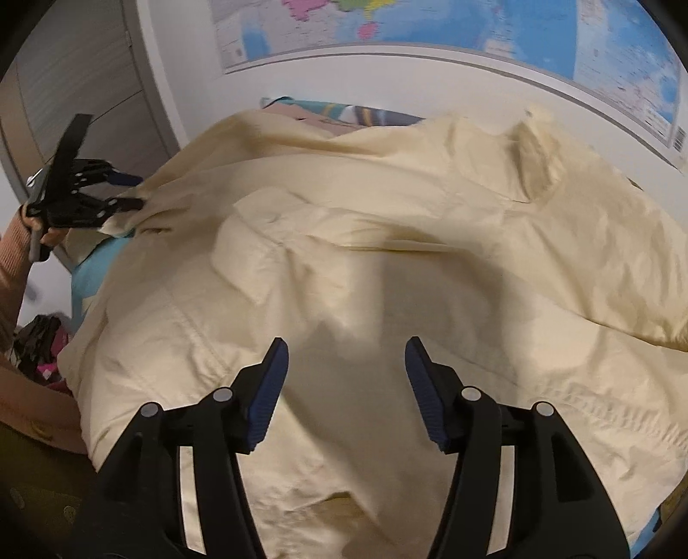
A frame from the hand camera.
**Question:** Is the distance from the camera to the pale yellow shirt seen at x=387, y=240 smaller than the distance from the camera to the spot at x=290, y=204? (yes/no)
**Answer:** yes

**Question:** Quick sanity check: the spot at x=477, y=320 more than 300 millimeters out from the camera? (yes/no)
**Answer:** no

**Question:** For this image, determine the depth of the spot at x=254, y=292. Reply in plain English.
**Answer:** The spot at x=254, y=292 is at a depth of 17.8 centimeters.

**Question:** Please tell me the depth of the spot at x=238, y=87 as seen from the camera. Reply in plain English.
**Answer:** Measured from the camera, the spot at x=238, y=87 is 51.0 centimeters away.

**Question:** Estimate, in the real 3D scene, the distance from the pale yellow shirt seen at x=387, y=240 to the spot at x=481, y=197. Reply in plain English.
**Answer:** The pale yellow shirt seen at x=387, y=240 and the spot at x=481, y=197 are 12.0 centimeters apart.

